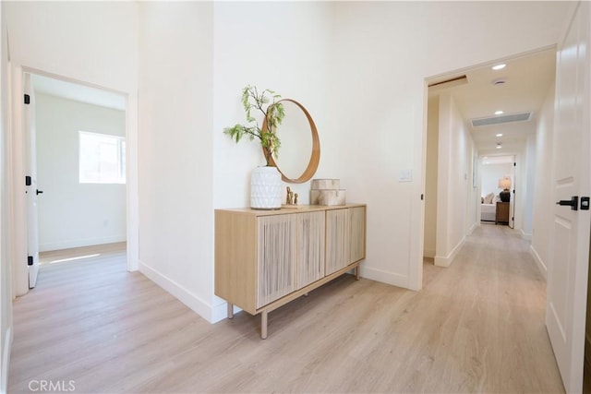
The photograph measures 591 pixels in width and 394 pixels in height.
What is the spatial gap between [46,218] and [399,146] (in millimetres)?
4963

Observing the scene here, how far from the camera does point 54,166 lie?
12.4 feet

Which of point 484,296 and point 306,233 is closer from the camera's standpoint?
point 306,233

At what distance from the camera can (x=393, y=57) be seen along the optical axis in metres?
2.46

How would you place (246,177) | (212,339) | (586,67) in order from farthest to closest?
(246,177)
(212,339)
(586,67)

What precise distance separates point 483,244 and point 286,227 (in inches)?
173

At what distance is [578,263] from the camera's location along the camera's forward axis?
1.08 metres

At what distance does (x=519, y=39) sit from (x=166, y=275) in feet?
11.3

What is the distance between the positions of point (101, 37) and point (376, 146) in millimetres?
2994

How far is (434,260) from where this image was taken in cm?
329

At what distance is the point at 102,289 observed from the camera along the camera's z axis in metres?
2.27

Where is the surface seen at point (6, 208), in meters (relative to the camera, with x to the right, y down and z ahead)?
(-1.45, 0.06, 1.25)

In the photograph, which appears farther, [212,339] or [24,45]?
[24,45]

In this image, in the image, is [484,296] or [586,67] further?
[484,296]

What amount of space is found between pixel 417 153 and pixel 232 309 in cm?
206

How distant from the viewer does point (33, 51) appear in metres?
2.17

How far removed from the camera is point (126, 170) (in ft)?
8.82

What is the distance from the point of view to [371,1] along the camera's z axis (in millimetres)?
2578

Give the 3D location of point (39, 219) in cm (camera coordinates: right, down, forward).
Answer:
(-375, 32, 365)

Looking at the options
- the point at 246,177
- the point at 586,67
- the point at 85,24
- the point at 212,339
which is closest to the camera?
the point at 586,67

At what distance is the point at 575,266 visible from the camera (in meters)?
1.11

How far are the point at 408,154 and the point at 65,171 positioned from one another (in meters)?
4.91

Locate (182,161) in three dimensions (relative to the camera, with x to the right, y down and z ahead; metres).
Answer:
(-0.92, -0.29, 2.03)
